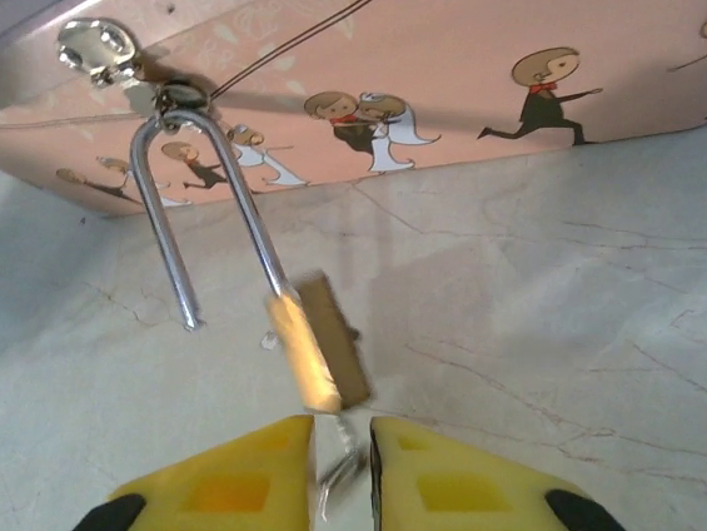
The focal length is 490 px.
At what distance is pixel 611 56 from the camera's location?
9.6cm

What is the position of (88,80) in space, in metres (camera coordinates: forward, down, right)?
(0.116, -0.045, -0.065)

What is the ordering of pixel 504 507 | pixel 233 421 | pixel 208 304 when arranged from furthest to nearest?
pixel 208 304 → pixel 233 421 → pixel 504 507

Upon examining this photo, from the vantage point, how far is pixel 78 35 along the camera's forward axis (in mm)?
99

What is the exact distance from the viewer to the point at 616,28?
89 mm

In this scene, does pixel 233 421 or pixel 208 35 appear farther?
pixel 233 421

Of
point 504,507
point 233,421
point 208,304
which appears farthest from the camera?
point 208,304

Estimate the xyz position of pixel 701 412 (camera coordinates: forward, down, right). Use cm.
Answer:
(9.5, 2.8, 6.6)

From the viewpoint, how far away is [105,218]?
0.722 feet

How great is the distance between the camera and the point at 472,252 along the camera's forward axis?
0.128 meters

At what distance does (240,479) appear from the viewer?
7.1 centimetres

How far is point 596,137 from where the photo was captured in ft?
0.394

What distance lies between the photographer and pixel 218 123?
0.422 feet

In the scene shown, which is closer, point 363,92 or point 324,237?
point 363,92

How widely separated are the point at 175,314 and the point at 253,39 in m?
0.108

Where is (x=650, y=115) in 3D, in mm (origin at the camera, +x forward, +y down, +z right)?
(110, -33, 66)

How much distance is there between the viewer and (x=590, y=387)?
0.346ft

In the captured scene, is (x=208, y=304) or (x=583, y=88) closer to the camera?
(x=583, y=88)

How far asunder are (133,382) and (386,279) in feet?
0.337

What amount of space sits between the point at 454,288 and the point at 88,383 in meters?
0.147

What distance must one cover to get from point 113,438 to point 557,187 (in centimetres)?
16.4

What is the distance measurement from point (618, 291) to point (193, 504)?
0.309 ft

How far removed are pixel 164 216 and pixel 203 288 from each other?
2.40 inches
